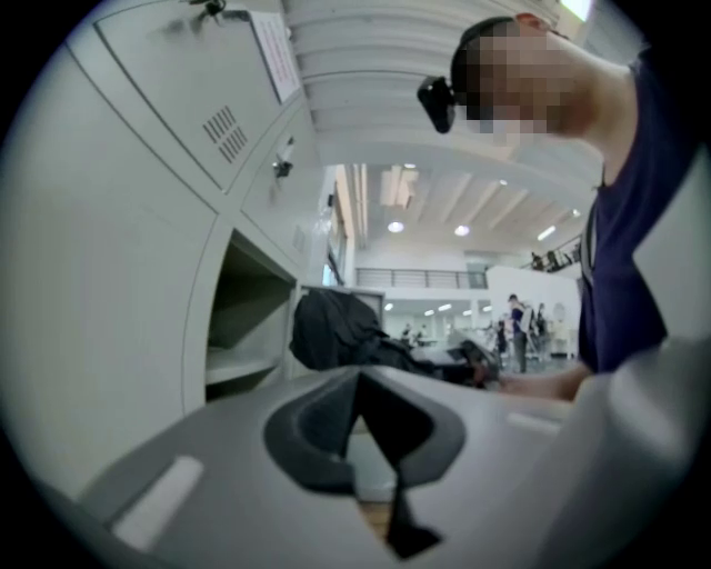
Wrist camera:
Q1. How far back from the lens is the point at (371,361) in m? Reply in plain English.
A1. The depth is 0.17 metres.

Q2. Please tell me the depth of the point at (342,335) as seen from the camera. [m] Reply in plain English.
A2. Close to 0.18 metres.

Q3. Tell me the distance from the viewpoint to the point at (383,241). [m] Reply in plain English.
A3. Estimated at 6.57 metres.

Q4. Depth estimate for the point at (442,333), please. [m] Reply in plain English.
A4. Its depth is about 6.09 metres.

